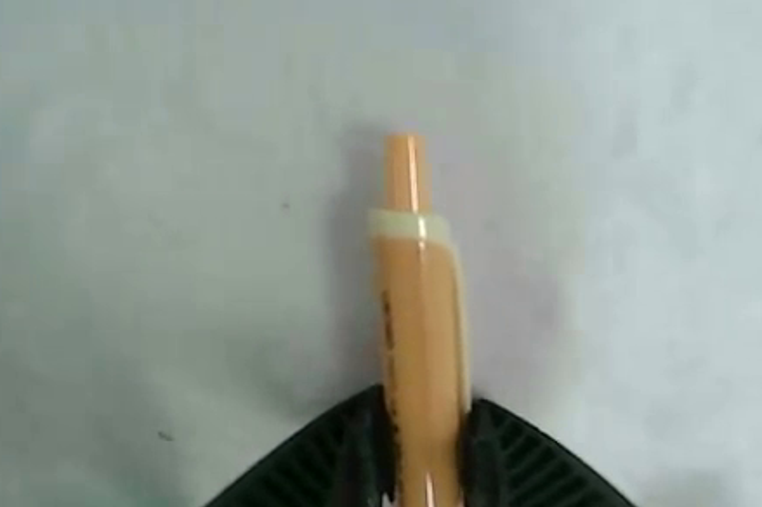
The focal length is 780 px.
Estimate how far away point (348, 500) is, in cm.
11.2
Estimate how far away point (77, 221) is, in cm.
13.7
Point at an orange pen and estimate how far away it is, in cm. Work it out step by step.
Pixel: (420, 337)
Edges: (392, 429), (465, 424)
Size in the image = sqrt((465 - 392)^2 + (429 - 424)^2) = 73 px
Real size ≈ 1.2 cm
Distance from the camera = focal length * real size / size in the image = 780 * 1.2 / 73 = 12.8 cm
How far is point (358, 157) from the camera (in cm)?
13.9
